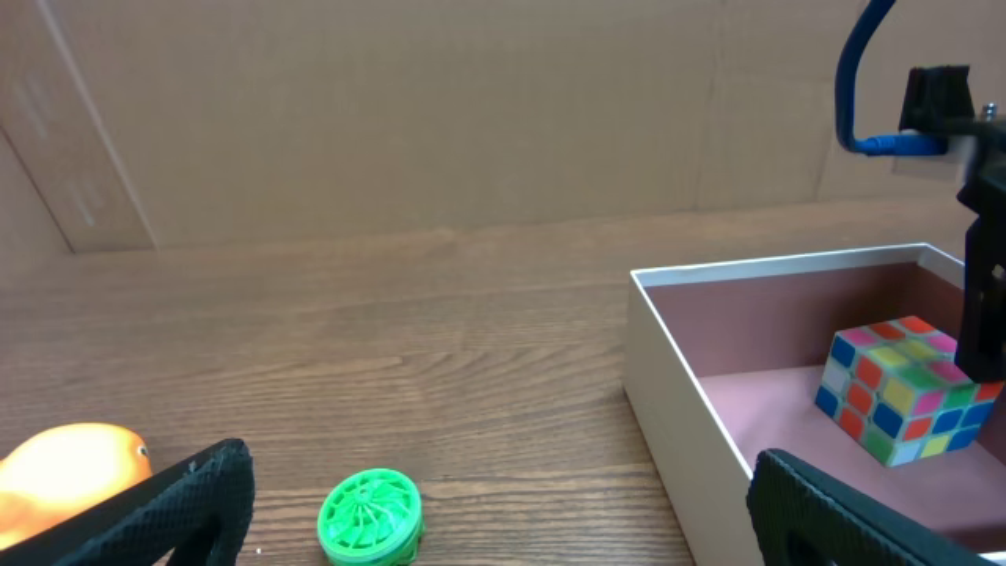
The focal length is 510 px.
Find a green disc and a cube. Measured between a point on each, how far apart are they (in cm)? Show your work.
Green disc: at (371, 508), depth: about 25.1 cm
Cube: at (899, 398), depth: about 26.3 cm
Difference across the image: about 27.6 cm
Depth difference = 26.3 - 25.1 = 1.2 cm
Total distance = sqrt(difference across the image^2 + depth difference^2) = sqrt(27.6^2 + 1.2^2) = 27.6 cm
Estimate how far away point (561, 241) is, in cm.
55.5
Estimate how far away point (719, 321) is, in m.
0.330
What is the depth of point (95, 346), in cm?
43.3
